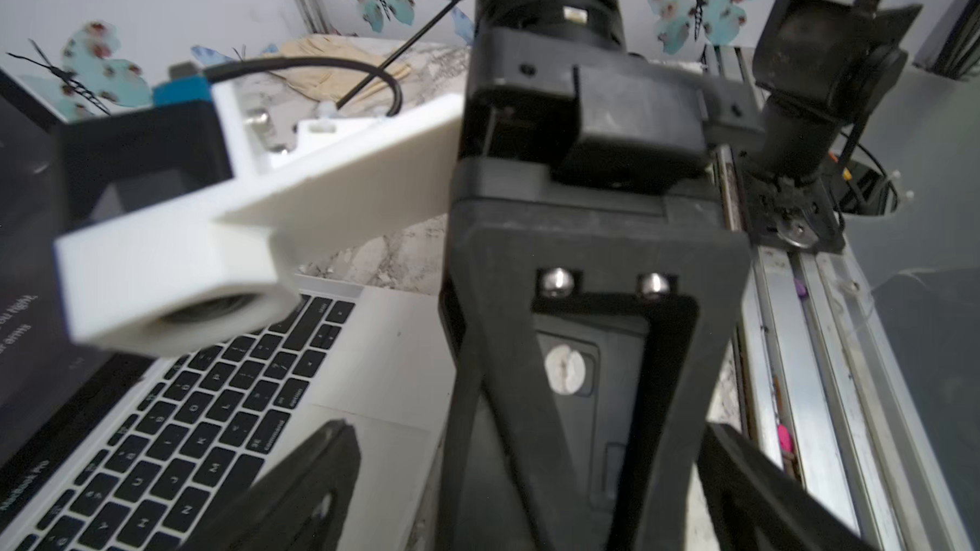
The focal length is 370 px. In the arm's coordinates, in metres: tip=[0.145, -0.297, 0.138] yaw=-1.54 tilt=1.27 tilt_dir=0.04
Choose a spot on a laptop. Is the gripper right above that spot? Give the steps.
Laptop: at (134, 441)
Spot straight below the gripper: (536, 535)
Error right in the image ≈ -0.237 m
Error up in the image ≈ 0.042 m
Image right, in the arm's axes = (cos(yaw), sin(yaw)) = (cos(-1.54), sin(-1.54)) = (0.031, -1.000)
Image up, in the arm's axes = (-sin(yaw), cos(yaw)) = (1.000, 0.031)
Move = error right × image right + error up × image up = -0.237 × (0.031, -1.000) + 0.042 × (1.000, 0.031) = (0.035, 0.238) m
New position = tip + move = (0.145, -0.297) + (0.035, 0.238) = (0.180, -0.059) m
Distance to move = √(0.035² + 0.238²) = 0.241 m
Lined up (within 0.02 m)? 0.241 ≥ 0.02, so no
